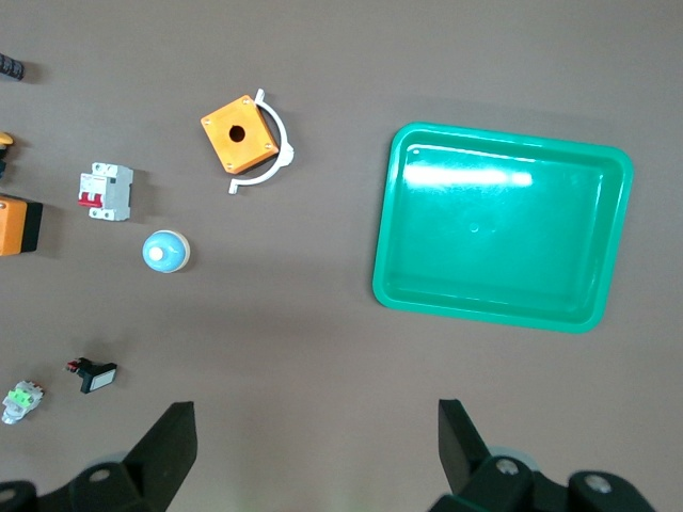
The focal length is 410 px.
**does point (x=64, y=362) exceed 320 mm in distance from the camera
Reply YES or NO.**
YES

**Which one is farther, camera-wise: point (x=493, y=489) or point (x=599, y=241)?**
point (x=599, y=241)

**I want to know how far point (x=625, y=156) is from the camera. (in mm) Leave out the unit.**
555

**Determine the distance from point (x=320, y=98) to point (x=64, y=362). (in mm) Leave out the unit.**
575

**Estimate how far from the lens point (x=25, y=329) is. (in mm) Leave out the unit.**
649

**At what distance from the camera does point (x=320, y=98) appear in mm? Leave out the unit.**
589

